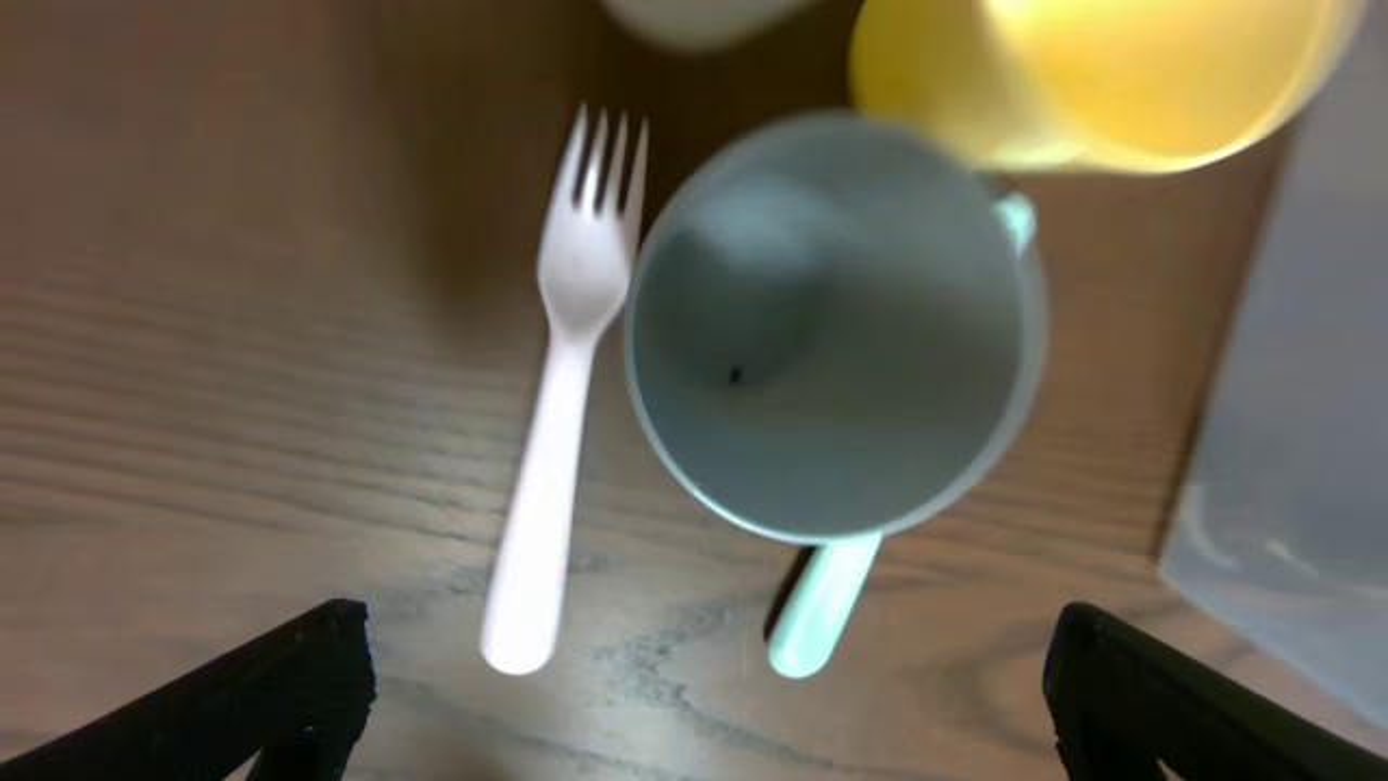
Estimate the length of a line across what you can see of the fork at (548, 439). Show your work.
True size ≈ 14.2 cm
Opposite edges: (501, 672), (598, 198)
Size in the image = √((598 - 501)² + (672 - 198)²) = 484 px
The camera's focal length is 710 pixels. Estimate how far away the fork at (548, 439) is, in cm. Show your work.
Depth = focal length × true size / size in the image = 710 × 14.2 / 484 = 20.8 cm
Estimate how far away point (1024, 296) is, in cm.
12.6
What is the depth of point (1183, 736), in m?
0.07
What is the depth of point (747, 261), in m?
0.20
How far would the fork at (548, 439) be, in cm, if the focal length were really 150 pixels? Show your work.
Depth = focal length × true size / size in the image = 150 × 14.2 / 484 = 4.4 cm
